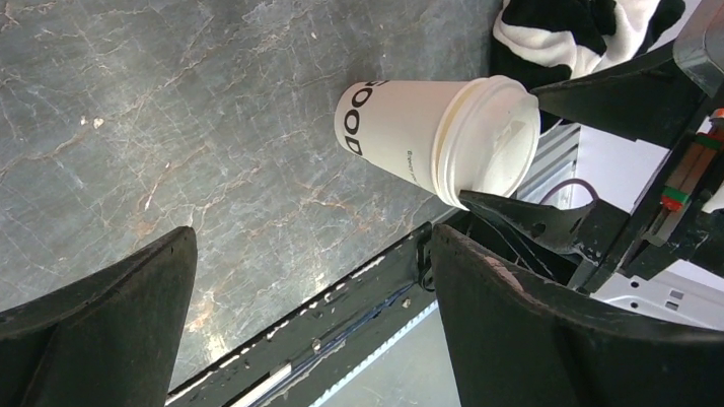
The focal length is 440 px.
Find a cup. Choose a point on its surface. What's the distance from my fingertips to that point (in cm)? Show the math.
Where the fingertips would meet: pixel (311, 235), depth ≈ 14.9 cm
Cup: pixel (448, 133), depth ≈ 26.9 cm
Forward = object depth - fingertip depth = 26.9 - 14.9 = 12.0 cm
Right of the fingertips ≈ 8.3 cm
Down from the fingertips ≈ -4.7 cm
Straight-line distance = √(forward² + right² + down²) = √(12.0² + 8.3² + (-4.7)²) = 15.3 cm
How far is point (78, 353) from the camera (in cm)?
7.5
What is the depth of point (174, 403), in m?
0.334
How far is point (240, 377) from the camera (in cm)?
37.1
